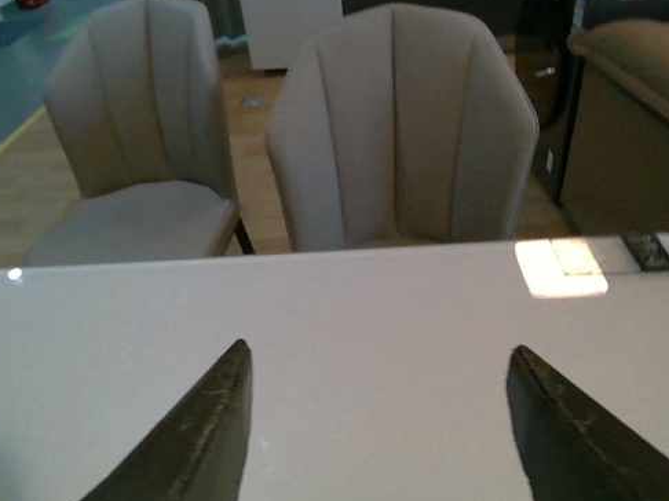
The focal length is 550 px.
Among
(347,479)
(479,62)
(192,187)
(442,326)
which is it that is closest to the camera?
(347,479)

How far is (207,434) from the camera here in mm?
75

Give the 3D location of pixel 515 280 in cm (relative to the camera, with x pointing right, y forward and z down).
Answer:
(22.1, 67.2, 3.6)

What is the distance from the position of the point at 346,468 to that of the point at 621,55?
4.621 ft

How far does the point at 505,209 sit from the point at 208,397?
97.9 cm

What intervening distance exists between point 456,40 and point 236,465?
3.240 feet

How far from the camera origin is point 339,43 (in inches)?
38.33

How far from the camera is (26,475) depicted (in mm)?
500

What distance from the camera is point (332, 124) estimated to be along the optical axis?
1.009 meters

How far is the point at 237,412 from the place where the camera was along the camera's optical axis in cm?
9.0

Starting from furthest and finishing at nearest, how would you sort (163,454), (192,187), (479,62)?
1. (192,187)
2. (479,62)
3. (163,454)

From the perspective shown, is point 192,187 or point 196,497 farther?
point 192,187

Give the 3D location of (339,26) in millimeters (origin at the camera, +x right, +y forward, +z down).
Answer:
(8, 975, -403)

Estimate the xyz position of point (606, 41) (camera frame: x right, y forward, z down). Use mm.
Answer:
(762, 1519, -586)

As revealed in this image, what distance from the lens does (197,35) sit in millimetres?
1190

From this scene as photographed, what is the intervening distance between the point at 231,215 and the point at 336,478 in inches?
39.46

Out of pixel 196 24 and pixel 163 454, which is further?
pixel 196 24

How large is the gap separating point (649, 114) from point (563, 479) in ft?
4.947

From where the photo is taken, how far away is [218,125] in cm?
130.2

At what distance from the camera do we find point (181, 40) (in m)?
1.203

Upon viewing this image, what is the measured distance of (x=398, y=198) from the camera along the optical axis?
1113mm

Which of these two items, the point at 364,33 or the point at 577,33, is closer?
the point at 364,33

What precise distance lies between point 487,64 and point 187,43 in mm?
658
